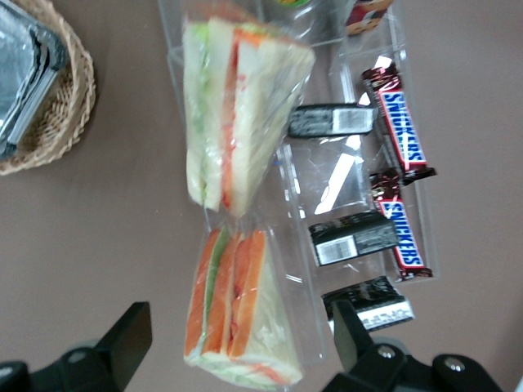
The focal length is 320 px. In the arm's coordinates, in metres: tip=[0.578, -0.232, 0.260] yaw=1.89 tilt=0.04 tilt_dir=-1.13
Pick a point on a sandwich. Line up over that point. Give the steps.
Sandwich: pixel (234, 314)
Where the gripper would land: (256, 258)
Gap right in the image ≈ -0.010 m
Gap up in the image ≈ -0.022 m
Image right, in the arm's axes = (cos(yaw), sin(yaw)) = (cos(1.89), sin(1.89)) = (-0.314, 0.949)
Image up, in the arm's axes = (-sin(yaw), cos(yaw)) = (-0.949, -0.314)
Move = gap right * image right + gap up * image up = -0.010 * (-0.314, 0.949) + (-0.022) * (-0.949, -0.314) = (0.024, -0.003) m
Goal = tip + move = (0.578, -0.232) + (0.024, -0.003) = (0.602, -0.235) m
Distance to move = sqrt(0.024^2 + (-0.003)^2) = 0.024 m
Lined up to begin with (within 0.02 m)? 0.024 >= 0.02, so no
